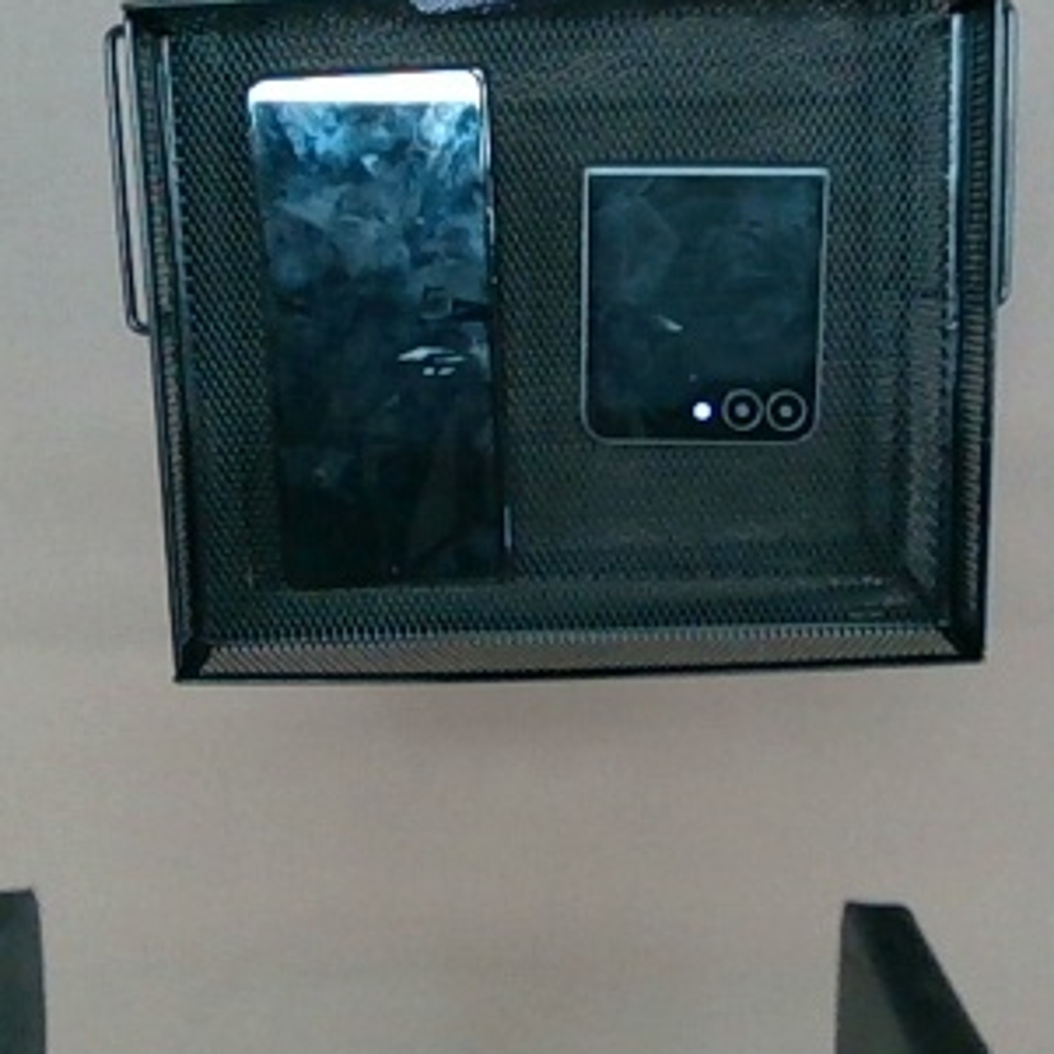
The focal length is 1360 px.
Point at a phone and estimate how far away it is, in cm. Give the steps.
Pixel: (372, 166)
Endpoints: (365, 75), (400, 582)
Span in the image = √((400 - 365)² + (582 - 75)²) = 508 px
Actual span ≈ 15.3 cm
Depth = focal length · actual span / span in the image = 1360 · 15.3 / 508 = 41.0 cm
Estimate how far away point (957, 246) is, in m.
0.417
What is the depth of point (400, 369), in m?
0.411
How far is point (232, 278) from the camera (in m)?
0.419
